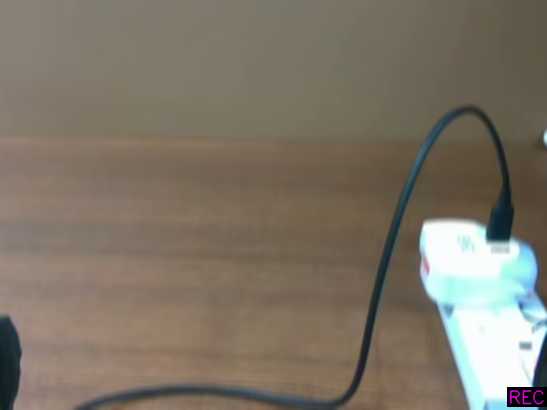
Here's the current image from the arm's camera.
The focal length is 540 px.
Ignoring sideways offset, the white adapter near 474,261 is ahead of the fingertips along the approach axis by 0.210 m.
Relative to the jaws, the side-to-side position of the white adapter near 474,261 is 0.123 m to the right.
